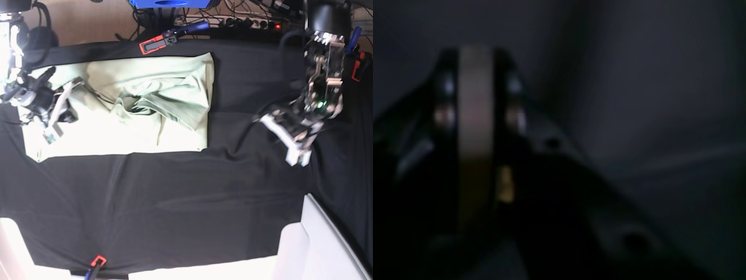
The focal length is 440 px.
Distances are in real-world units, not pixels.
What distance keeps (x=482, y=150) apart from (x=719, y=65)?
13.4 cm

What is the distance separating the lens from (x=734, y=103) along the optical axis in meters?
0.20

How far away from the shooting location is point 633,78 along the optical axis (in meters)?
0.18

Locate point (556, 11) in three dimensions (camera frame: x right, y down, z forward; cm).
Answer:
(-0.2, -5.1, 17.1)

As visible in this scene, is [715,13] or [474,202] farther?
[715,13]

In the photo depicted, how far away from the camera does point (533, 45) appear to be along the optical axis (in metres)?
0.17

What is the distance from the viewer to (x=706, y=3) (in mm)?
192

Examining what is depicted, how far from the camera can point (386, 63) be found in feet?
0.50

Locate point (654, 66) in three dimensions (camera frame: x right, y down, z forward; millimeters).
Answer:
(37, -31, 187)

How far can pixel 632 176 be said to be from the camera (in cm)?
18.6

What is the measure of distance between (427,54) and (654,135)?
0.10 meters

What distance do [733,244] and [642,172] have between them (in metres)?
0.05

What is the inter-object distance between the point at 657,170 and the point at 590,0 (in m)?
0.07

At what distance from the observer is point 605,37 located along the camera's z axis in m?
0.18

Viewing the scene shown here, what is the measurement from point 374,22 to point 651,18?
0.11 metres

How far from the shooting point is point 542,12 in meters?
0.17

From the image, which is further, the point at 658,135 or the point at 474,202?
the point at 658,135

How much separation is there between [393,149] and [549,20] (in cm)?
10.6

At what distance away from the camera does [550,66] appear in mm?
172

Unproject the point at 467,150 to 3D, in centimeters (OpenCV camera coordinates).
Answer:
(-2.0, 0.2, 9.4)
